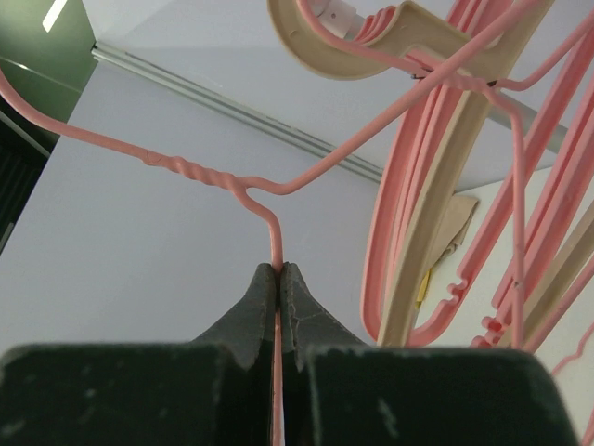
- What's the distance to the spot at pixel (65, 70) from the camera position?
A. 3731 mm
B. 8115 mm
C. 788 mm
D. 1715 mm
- D.
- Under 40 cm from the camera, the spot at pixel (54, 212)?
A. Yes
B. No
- B.
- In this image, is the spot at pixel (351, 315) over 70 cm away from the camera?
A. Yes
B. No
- A.
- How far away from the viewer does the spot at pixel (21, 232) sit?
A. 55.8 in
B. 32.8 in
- B.
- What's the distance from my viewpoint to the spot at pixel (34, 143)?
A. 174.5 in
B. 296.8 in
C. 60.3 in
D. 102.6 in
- D.
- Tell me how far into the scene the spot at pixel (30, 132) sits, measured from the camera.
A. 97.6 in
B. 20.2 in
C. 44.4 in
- A.
